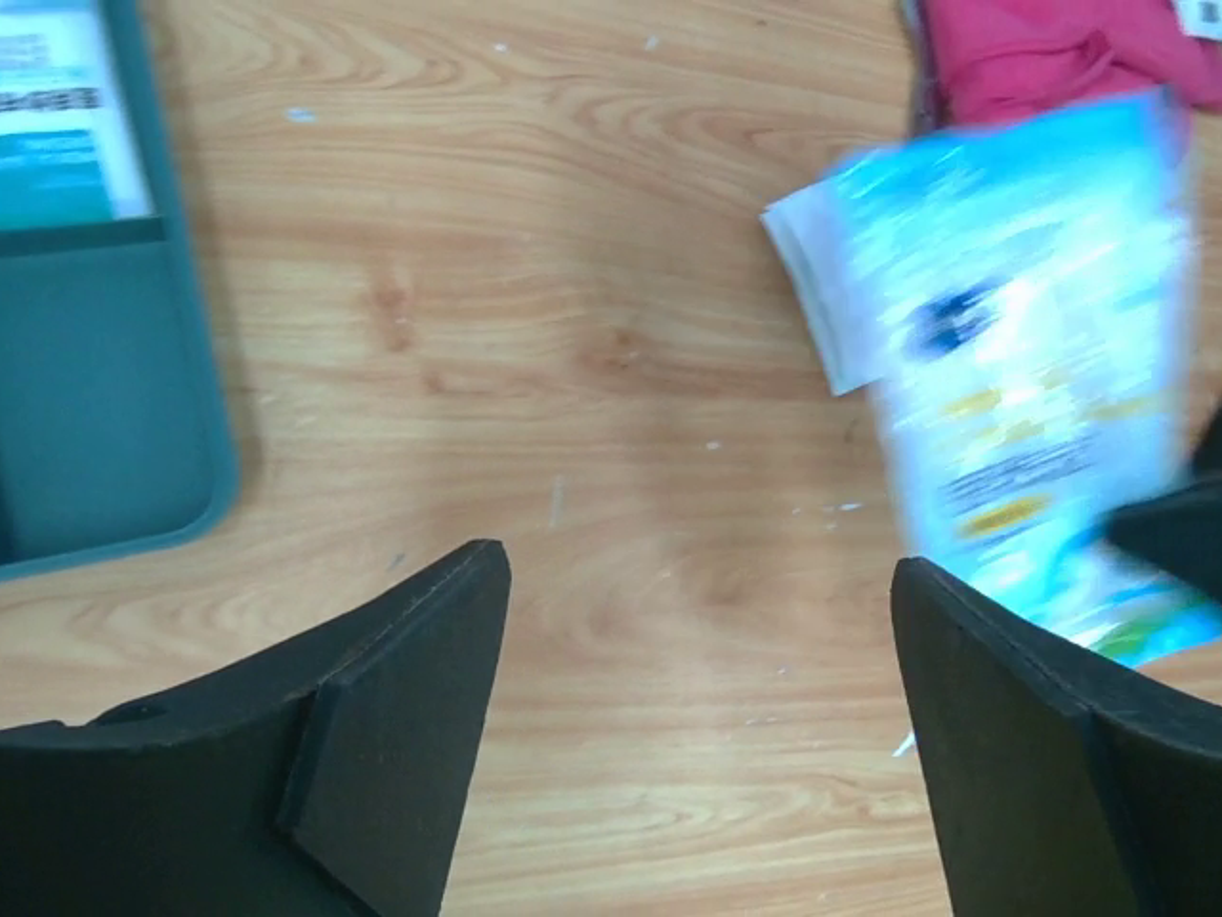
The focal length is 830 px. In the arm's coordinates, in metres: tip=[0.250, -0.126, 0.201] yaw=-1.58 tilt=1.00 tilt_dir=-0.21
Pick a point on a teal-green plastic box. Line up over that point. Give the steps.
Teal-green plastic box: pixel (52, 425)
Where the gripper would land: (557, 553)
Gap right in the picture ≈ -0.174 m
Gap up in the picture ≈ 0.039 m
Picture right, in the arm's axes = (cos(yaw), sin(yaw)) = (cos(-1.58), sin(-1.58)) = (-0.009, -1.000)
Picture up, in the arm's axes = (-sin(yaw), cos(yaw)) = (1.000, -0.009)
Move = gap right × picture right + gap up × picture up = -0.174 × (-0.009, -1.000) + 0.039 × (1.000, -0.009) = (0.041, 0.174) m
New position = tip + move = (0.250, -0.126) + (0.041, 0.174) = (0.291, 0.048) m
Length of the move = √(0.041² + 0.174²) = 0.179 m
Lined up before the move (within 0.02 m)? 0.179 ≥ 0.02, so no
